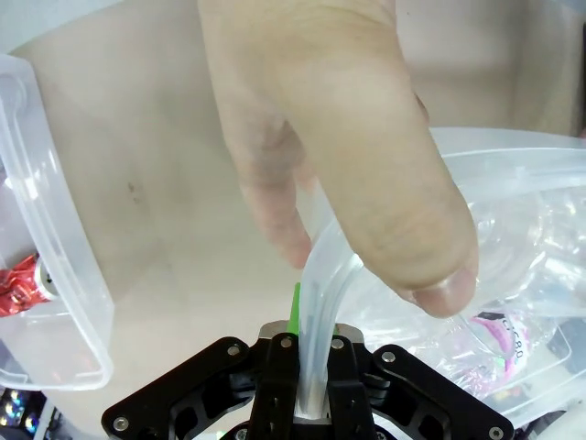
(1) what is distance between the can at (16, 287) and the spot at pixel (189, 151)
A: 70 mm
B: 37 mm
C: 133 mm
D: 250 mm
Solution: D
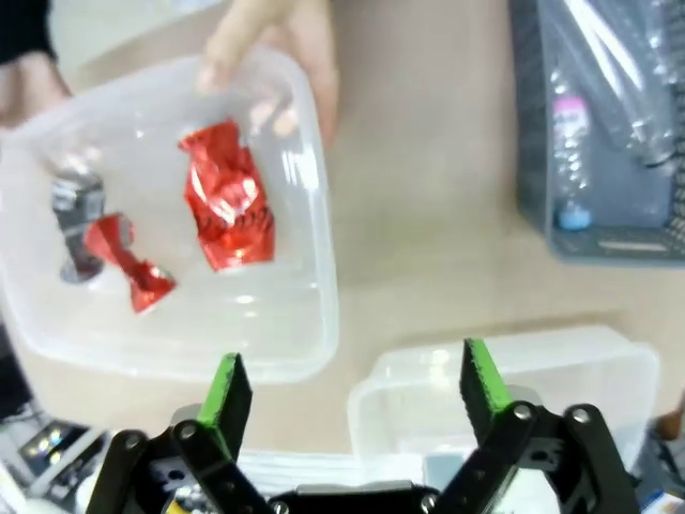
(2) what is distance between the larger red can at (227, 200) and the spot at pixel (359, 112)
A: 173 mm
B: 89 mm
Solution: A
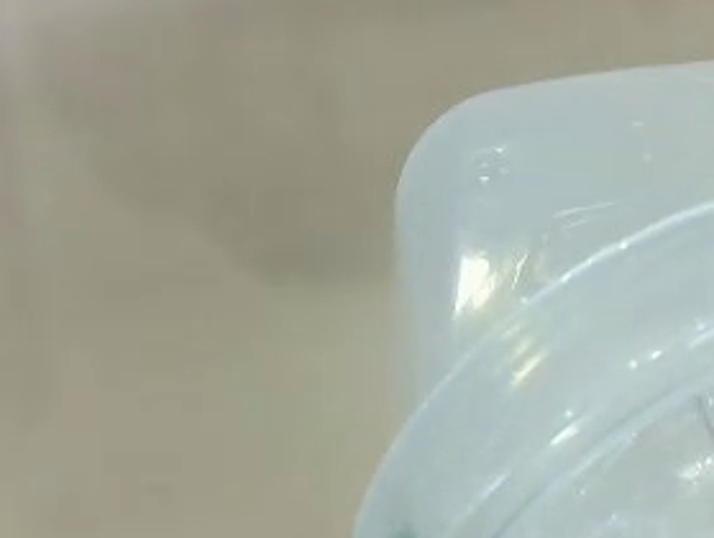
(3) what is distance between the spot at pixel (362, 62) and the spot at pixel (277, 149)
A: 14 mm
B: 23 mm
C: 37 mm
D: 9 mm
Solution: C
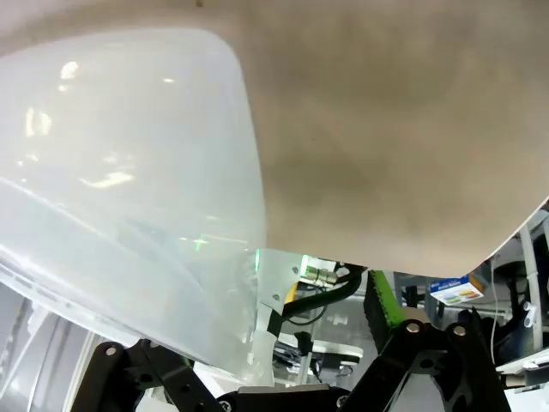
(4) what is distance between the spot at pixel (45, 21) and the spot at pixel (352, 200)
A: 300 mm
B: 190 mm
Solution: B
